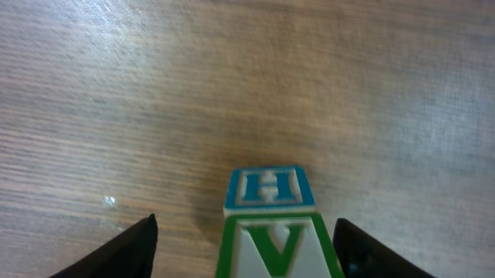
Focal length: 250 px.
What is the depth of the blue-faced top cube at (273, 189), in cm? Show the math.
Actual size ≈ 2.9 cm
Edges: (227, 191), (309, 188)
Apparent size = √((309 - 227)² + (191 - 188)²) = 82 px
Depth = focal length · actual size / apparent size = 250 · 2.9 / 82 = 8.8 cm
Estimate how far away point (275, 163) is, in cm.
10.7
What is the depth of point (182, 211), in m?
0.117
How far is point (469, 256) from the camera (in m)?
0.120
